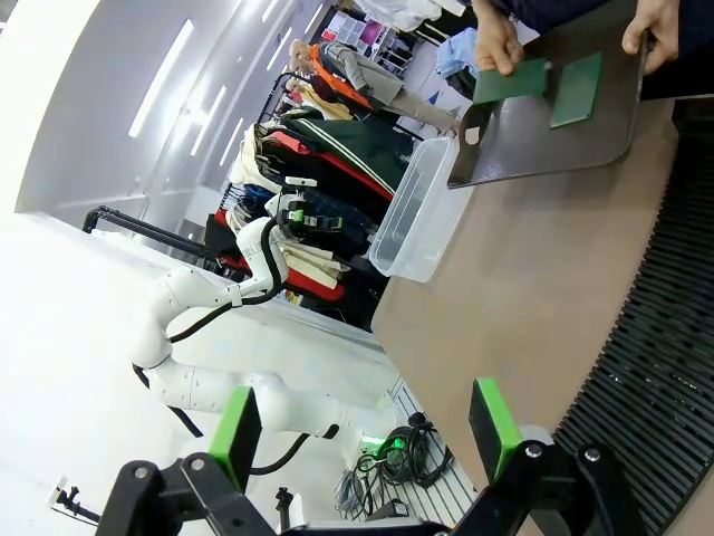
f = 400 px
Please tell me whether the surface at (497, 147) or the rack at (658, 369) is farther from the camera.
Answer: The surface at (497, 147)
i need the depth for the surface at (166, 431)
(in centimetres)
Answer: 196.5 centimetres
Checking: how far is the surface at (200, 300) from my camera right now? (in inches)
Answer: 37.4 inches
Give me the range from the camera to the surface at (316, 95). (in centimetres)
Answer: 366.5 centimetres
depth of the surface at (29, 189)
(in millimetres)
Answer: 1648 millimetres
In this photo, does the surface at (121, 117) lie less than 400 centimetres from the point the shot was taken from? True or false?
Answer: True
